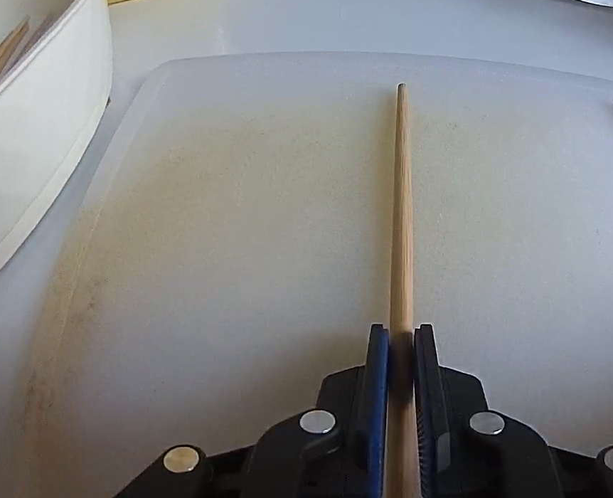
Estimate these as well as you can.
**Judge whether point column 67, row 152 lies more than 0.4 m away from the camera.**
no

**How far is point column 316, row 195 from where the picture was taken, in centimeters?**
16.6 cm

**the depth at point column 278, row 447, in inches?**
2.8 in

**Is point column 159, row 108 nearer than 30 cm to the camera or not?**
yes

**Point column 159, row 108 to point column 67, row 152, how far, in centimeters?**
5.2 cm

